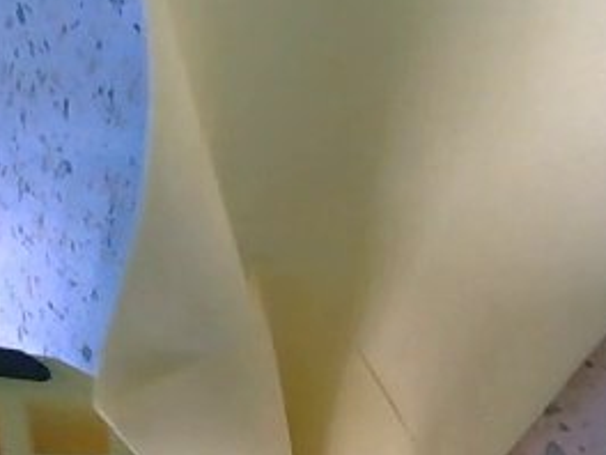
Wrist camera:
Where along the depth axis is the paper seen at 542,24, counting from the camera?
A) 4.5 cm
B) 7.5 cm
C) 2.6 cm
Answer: B) 7.5 cm
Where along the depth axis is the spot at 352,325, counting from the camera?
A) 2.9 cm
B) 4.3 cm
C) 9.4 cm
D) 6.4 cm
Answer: C) 9.4 cm
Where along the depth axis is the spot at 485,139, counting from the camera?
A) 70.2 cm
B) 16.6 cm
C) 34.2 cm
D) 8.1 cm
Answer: D) 8.1 cm
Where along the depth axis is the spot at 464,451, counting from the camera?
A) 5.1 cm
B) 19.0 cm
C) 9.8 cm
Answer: C) 9.8 cm
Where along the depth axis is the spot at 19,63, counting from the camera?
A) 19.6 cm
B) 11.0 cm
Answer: A) 19.6 cm
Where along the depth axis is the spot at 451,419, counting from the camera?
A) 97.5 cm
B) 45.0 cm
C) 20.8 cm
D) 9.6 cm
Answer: D) 9.6 cm
